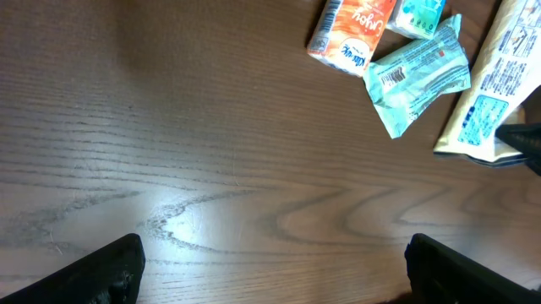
Q: Test item: indicate whether the teal packet at <419, 73> is located left or right of the gripper.
A: Right, I think.
Q: Test item: indicate whether the orange packet at <353, 19> is located left or right of the gripper.
A: Right, I think.
Q: Test item: indicate whether the white snack bag at <505, 77> is located left or right of the gripper.
A: Right, I think.
Q: From the hand camera, give the white snack bag at <505, 77>'s vertical offset from the gripper centerline. Give it in inches.
A: The white snack bag at <505, 77> is 0.5 inches up.
